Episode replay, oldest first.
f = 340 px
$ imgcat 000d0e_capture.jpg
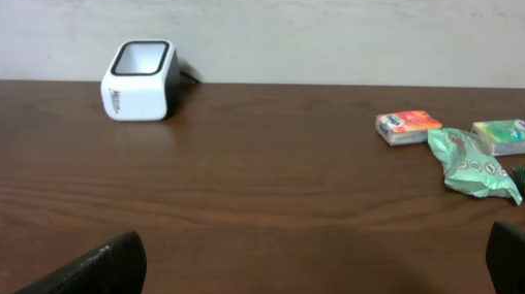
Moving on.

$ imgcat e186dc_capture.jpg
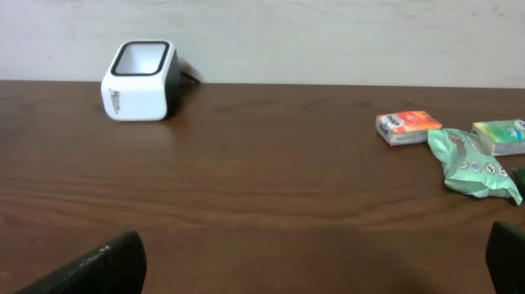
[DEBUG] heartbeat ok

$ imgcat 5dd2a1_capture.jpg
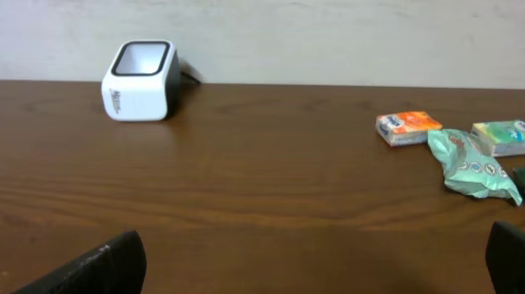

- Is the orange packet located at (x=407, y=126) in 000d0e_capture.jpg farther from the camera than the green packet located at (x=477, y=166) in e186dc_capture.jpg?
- Yes
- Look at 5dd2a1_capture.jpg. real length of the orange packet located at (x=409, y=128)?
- Around 8.4 cm
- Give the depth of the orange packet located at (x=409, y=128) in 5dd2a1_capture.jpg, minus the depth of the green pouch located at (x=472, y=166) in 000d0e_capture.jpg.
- 8.7 cm
